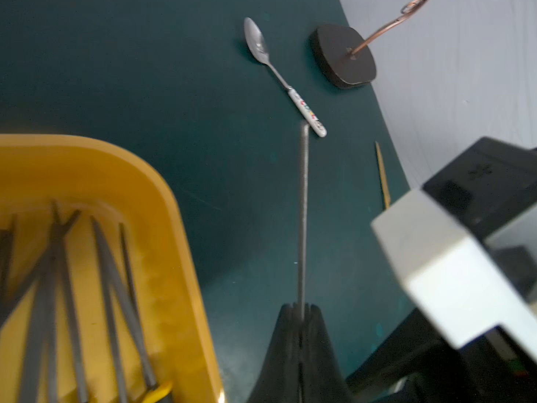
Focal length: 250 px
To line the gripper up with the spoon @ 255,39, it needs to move 6.3cm to the left.
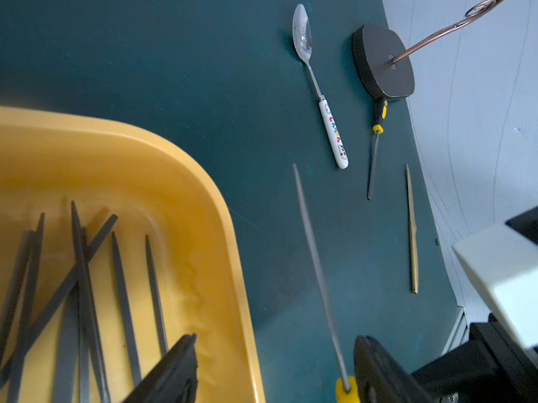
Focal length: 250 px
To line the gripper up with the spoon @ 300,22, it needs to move 2.3cm to the right.
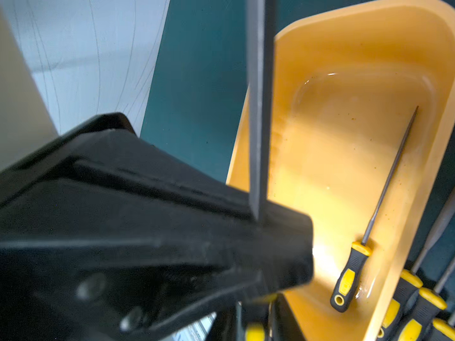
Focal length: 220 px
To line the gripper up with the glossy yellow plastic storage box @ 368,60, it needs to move 11.4cm to the right.
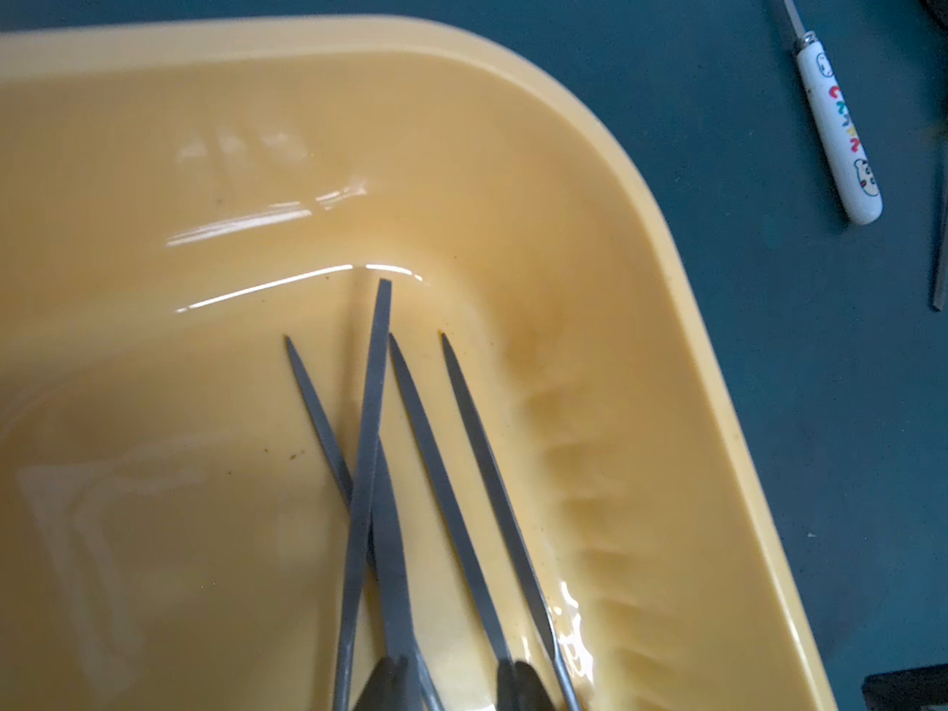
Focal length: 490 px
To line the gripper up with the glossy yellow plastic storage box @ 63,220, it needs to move 7.1cm to the left.
